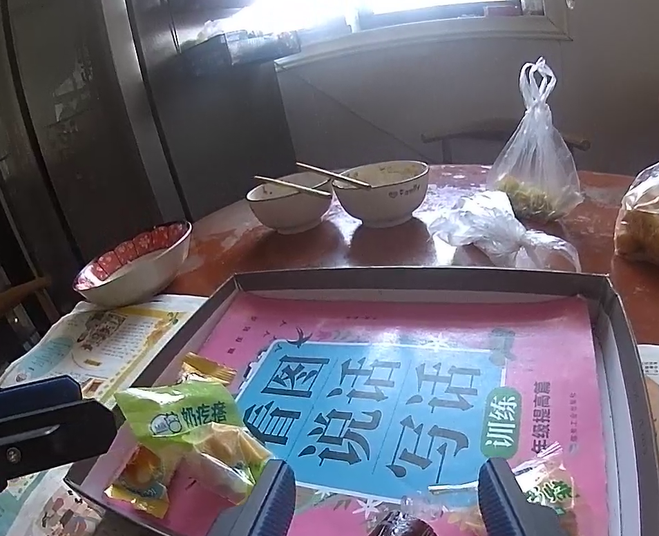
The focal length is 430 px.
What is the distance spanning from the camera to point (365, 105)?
1.315 metres

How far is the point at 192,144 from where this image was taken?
1018 mm

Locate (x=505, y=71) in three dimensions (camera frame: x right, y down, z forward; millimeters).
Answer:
(484, -611, 1092)

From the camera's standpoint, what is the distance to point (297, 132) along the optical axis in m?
1.433

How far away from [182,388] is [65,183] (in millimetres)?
1119

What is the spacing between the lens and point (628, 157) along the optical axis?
1.016m

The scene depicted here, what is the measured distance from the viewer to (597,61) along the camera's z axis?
94.6cm

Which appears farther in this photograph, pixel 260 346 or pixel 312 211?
pixel 312 211

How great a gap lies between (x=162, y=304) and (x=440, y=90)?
108.0 centimetres

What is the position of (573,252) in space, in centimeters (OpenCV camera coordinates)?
(18.1, -1.9, 28.3)

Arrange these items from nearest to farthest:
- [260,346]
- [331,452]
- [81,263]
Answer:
[331,452] < [260,346] < [81,263]

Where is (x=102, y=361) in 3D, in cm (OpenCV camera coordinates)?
(-23.7, 8.3, 38.6)

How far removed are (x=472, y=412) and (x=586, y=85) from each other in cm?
120.0

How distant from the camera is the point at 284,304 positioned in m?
0.354

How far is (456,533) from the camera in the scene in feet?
0.496

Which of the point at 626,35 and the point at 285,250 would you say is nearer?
the point at 285,250

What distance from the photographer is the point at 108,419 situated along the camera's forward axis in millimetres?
124

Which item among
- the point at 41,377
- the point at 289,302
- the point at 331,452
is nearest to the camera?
the point at 331,452

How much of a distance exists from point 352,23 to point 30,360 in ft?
4.199

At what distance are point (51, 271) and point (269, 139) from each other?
2.970 feet

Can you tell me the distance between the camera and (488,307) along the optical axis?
0.286 meters

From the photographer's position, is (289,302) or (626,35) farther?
(626,35)

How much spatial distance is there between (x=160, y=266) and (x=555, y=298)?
40.3 cm
